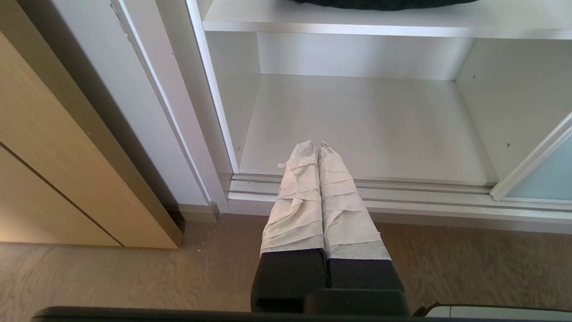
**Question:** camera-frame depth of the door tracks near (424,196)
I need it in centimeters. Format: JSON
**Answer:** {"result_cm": 81.9}

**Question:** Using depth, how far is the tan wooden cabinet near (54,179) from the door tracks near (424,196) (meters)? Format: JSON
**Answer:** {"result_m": 0.865}

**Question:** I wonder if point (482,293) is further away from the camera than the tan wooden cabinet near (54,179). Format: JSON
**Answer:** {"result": true}

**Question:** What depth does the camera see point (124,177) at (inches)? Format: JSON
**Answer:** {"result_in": 20.5}

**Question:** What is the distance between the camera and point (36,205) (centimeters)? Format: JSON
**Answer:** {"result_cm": 61.1}

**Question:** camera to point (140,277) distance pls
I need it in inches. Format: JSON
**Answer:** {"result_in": 29.9}

